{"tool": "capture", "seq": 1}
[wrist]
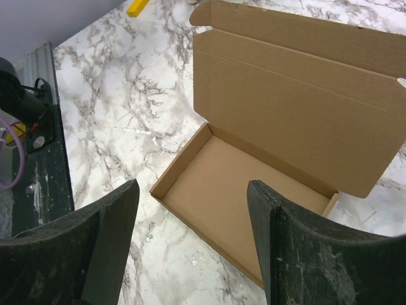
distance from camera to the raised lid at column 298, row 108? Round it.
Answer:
I'd say 26 centimeters.
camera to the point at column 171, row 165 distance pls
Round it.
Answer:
About 36 centimeters.
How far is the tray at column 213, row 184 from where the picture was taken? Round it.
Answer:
Maybe 36 centimeters.
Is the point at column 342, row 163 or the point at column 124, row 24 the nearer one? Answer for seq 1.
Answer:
The point at column 342, row 163 is closest.
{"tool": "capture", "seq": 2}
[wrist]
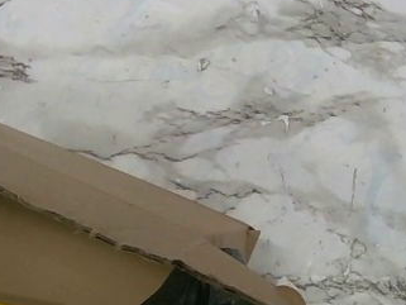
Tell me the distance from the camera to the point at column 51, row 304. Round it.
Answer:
It's roughly 26 centimeters from the lens.
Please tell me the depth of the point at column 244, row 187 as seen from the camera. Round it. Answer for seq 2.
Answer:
It's roughly 27 centimeters from the lens.
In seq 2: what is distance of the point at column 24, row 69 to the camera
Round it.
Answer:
Its depth is about 31 centimeters.
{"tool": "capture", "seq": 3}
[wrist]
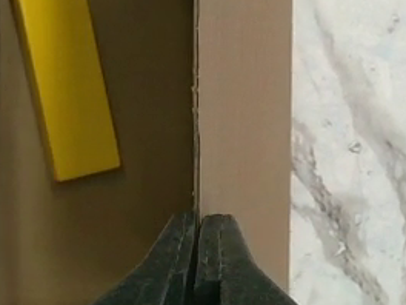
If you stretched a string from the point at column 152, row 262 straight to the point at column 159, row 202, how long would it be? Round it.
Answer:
Approximately 19 centimeters.
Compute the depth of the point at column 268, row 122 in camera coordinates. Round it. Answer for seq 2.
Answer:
Approximately 28 centimeters.
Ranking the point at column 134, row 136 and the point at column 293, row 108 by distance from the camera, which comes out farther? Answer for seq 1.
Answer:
The more distant is the point at column 134, row 136.
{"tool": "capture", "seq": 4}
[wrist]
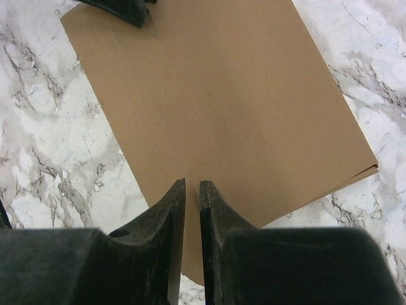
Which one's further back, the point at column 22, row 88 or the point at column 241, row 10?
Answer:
The point at column 22, row 88 is the more distant one.
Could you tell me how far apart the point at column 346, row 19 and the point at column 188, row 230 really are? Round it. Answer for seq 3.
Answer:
About 25 centimeters.
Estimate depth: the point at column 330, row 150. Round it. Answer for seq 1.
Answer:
I'd estimate 25 centimeters.
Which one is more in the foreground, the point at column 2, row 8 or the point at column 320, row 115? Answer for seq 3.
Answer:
It's the point at column 2, row 8.
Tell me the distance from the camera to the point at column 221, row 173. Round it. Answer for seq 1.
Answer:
Somewhere near 36 centimeters.
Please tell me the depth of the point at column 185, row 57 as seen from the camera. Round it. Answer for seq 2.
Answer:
Close to 30 centimeters.
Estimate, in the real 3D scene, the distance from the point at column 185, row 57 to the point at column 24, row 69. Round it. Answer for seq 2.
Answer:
Roughly 10 centimeters in a straight line.
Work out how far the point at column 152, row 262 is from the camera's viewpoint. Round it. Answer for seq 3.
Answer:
The depth is 11 centimeters.
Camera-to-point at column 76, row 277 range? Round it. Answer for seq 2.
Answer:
Around 27 centimeters.
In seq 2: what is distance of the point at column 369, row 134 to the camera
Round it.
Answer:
27 centimeters from the camera.
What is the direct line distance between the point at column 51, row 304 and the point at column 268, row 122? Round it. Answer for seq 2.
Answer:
Close to 15 centimeters.
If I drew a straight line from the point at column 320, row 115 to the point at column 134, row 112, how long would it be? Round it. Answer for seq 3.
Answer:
It's about 11 centimeters.
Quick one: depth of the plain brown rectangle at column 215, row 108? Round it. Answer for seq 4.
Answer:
I'd estimate 17 centimeters.
